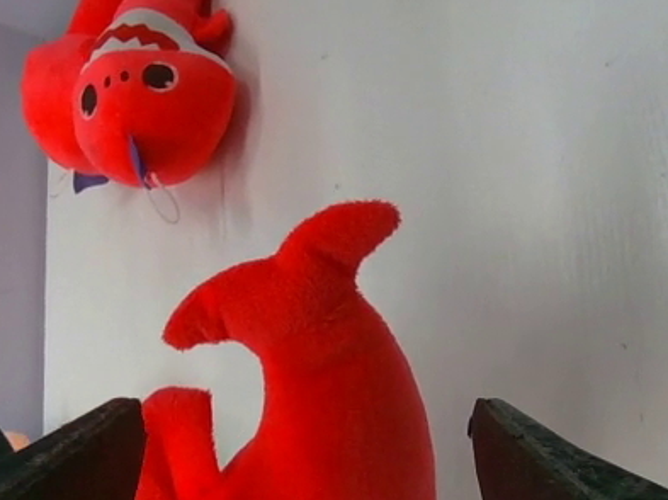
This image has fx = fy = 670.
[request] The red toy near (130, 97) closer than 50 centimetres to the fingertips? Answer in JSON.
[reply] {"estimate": true}
